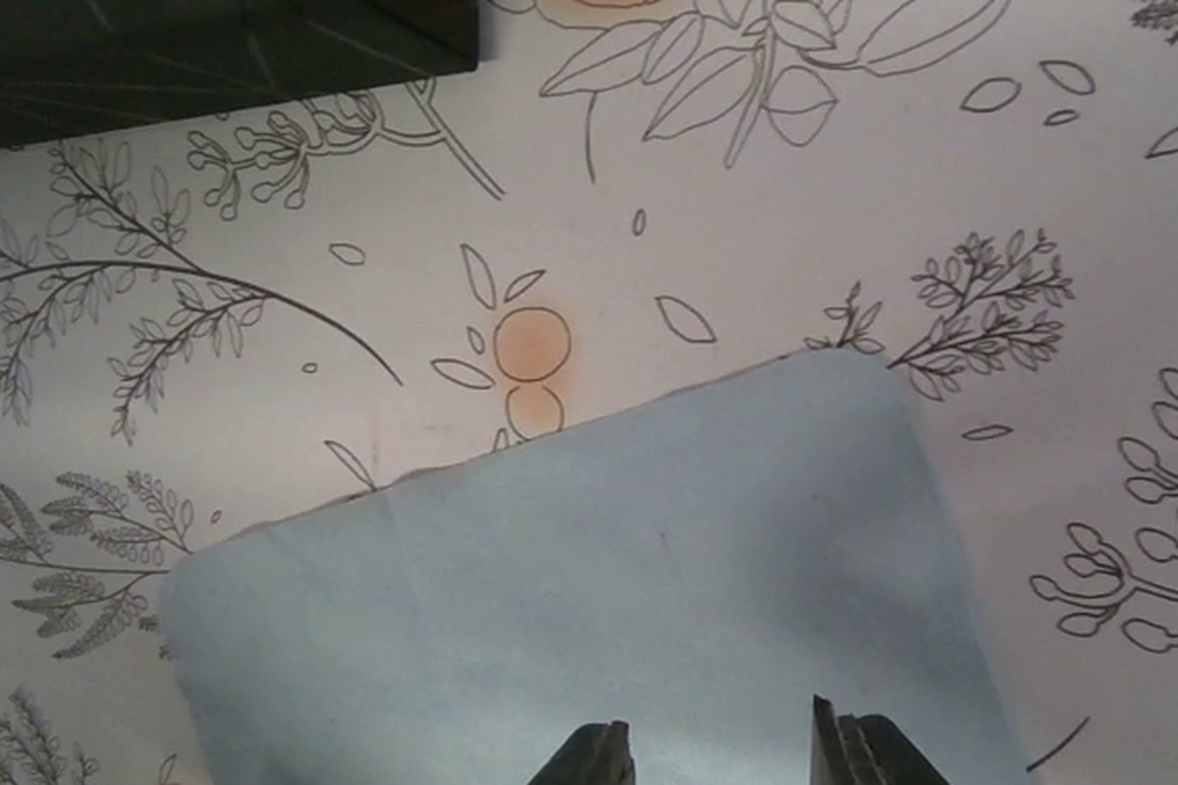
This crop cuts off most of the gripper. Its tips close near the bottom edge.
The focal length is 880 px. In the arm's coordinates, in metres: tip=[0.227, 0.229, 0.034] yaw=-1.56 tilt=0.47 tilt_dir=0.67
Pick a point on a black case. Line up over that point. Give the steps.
Black case: pixel (15, 50)
Going straight down, the gripper lands at: (802, 690)
Gap right in the image ~ -0.099 m
Gap up in the image ~ 0.088 m
Image right, in the arm's axes = (cos(yaw), sin(yaw)) = (cos(-1.56), sin(-1.56)) = (0.011, -1.000)
Image up, in the arm's axes = (-sin(yaw), cos(yaw)) = (1.000, 0.011)
Move = gap right * image right + gap up * image up = -0.099 * (0.011, -1.000) + 0.088 * (1.000, 0.011) = (0.087, 0.100) m
Goal = tip + move = (0.227, 0.229) + (0.087, 0.100) = (0.314, 0.329) m
Distance to move = sqrt(0.087**2 + 0.100**2) = 0.133 m
Lined up before the move (within 0.02 m)? 0.133 >= 0.02, so no
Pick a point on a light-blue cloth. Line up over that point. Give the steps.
Light-blue cloth: pixel (679, 568)
Going straight down, the gripper lands at: (802, 690)
Gap right in the image ~ -0.018 m
Gap up in the image ~ 0.016 m
Image right, in the arm's axes = (cos(yaw), sin(yaw)) = (cos(-1.56), sin(-1.56)) = (0.011, -1.000)
Image up, in the arm's axes = (-sin(yaw), cos(yaw)) = (1.000, 0.011)
Move = gap right * image right + gap up * image up = -0.018 * (0.011, -1.000) + 0.016 * (1.000, 0.011) = (0.016, 0.018) m
Goal = tip + move = (0.227, 0.229) + (0.016, 0.018) = (0.243, 0.247) m
Distance to move = sqrt(0.016**2 + 0.018**2) = 0.024 m
Lined up before the move (within 0.02 m)? 0.024 >= 0.02, so no
